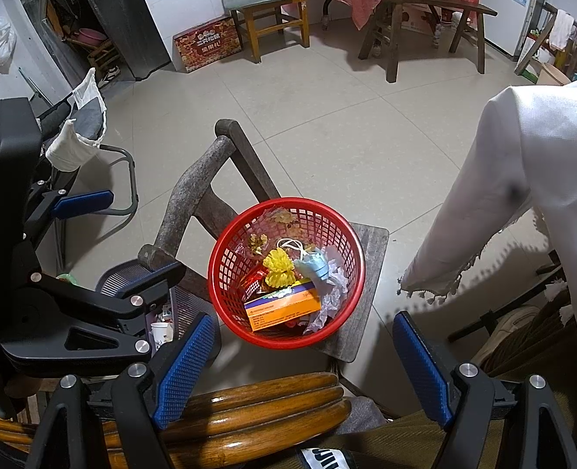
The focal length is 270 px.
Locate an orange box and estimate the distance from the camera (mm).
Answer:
(281, 308), 330 mm

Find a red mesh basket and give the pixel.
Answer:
(234, 249)

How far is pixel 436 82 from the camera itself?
3.574ft

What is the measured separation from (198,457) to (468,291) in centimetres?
80.0

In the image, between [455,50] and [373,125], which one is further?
[455,50]

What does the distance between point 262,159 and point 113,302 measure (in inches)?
35.79

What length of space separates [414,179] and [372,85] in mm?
593

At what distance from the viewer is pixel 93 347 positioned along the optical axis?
86mm

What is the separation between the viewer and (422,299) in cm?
66.0

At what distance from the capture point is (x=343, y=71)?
118.2 cm

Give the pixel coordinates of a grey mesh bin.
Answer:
[181,306]

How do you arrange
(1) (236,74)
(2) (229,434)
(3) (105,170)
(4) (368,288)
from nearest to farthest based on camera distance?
1. (2) (229,434)
2. (4) (368,288)
3. (3) (105,170)
4. (1) (236,74)

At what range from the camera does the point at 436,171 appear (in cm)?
83.9

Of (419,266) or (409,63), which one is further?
(409,63)

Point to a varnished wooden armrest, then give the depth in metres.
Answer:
[260,414], 0.109 metres

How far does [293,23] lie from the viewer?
3.939 feet

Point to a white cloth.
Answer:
[542,192]

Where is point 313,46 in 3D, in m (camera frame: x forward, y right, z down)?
(1.358, 0.134, -1.167)

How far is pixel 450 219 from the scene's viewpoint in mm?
219

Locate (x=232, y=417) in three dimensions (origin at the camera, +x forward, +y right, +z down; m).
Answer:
(0.104, -0.028, 0.087)

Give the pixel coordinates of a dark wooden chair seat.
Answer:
[368, 253]

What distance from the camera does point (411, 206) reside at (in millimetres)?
791

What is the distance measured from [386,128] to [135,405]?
1.108m
